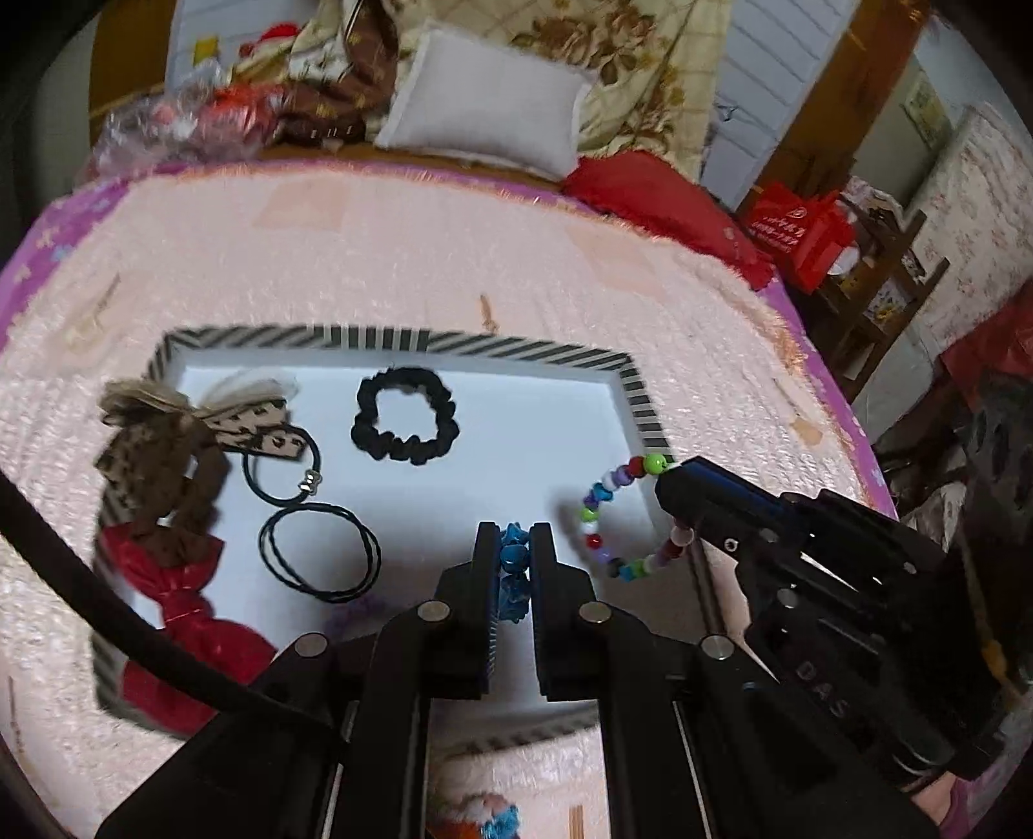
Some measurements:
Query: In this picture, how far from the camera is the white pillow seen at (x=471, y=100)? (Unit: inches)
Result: 22.6 inches
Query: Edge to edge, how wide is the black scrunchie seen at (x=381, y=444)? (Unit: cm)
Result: 5.9 centimetres
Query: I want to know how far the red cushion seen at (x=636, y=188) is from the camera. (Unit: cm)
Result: 57.9 centimetres
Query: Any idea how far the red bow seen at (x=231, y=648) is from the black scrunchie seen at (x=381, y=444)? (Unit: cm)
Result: 14.0 centimetres
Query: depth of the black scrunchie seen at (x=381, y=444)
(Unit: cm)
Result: 21.6 centimetres
